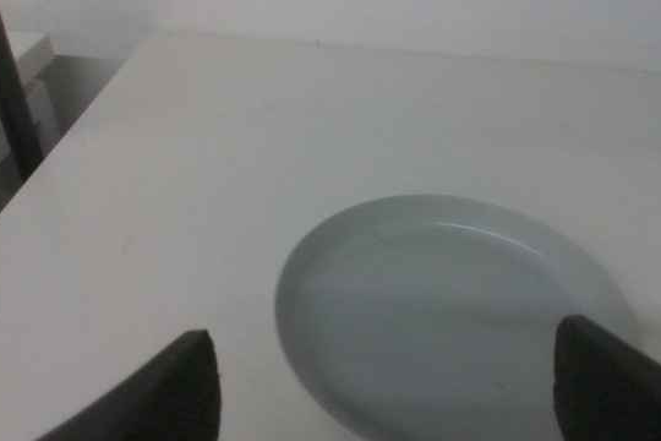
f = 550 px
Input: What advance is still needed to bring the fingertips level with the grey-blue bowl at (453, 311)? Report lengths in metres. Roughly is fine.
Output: Roughly 0.16 metres.
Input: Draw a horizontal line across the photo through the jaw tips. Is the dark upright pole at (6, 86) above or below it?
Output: In the photo, the dark upright pole at (6, 86) is above the jaw tips.
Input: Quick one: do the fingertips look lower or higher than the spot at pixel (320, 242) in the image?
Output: In the image, the fingertips appear lower than the spot at pixel (320, 242).
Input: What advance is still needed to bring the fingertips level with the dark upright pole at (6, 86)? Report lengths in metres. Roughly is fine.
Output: Roughly 0.28 metres.
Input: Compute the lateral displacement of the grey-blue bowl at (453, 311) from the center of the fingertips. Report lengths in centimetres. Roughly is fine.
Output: From here, 4 centimetres to the right.
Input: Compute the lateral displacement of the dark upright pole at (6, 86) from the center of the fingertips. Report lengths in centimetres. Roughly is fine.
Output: 25 centimetres to the left to line up with the dark upright pole at (6, 86).
